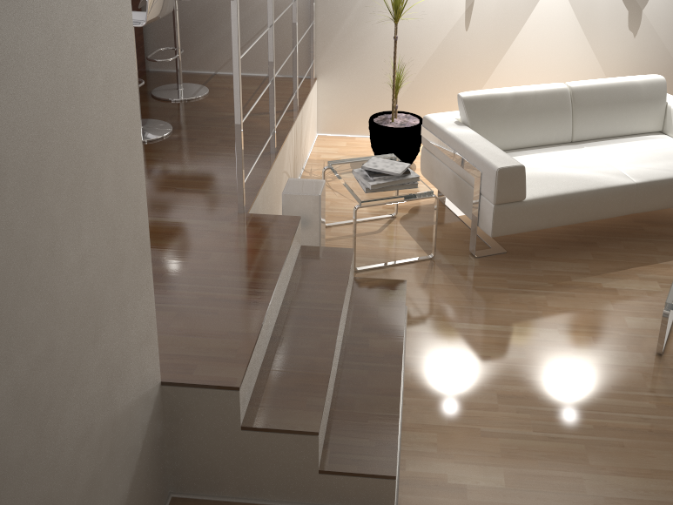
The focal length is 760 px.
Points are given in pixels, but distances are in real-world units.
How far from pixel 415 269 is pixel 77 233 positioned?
2.45 m

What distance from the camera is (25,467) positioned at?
1.68m

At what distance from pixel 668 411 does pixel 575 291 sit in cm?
88

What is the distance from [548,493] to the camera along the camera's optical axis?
2.74 meters

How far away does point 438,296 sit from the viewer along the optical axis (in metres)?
3.81

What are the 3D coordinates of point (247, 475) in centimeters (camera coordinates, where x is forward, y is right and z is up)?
(267, -29, -72)

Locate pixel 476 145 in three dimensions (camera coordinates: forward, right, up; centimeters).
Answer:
(400, 75, 56)

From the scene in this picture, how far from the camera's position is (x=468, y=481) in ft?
9.13

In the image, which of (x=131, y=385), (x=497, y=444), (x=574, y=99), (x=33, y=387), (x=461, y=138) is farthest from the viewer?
(x=574, y=99)

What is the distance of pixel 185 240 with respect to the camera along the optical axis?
3334 mm

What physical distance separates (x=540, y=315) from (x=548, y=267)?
47cm

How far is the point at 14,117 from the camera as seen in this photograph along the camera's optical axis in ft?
4.77

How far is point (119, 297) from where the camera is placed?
210 centimetres

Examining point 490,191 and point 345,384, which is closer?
point 345,384

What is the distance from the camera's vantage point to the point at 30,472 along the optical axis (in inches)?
67.3

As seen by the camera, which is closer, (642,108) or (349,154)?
(642,108)

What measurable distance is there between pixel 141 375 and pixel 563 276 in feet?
7.87

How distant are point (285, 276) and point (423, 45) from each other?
2.78m

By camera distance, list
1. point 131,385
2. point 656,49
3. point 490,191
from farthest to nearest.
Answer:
point 656,49, point 490,191, point 131,385

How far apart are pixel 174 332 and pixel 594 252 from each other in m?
2.46

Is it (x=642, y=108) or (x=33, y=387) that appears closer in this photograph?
(x=33, y=387)

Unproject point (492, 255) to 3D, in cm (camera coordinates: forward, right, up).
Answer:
(416, 84, -1)

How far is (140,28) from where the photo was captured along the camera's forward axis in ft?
17.8
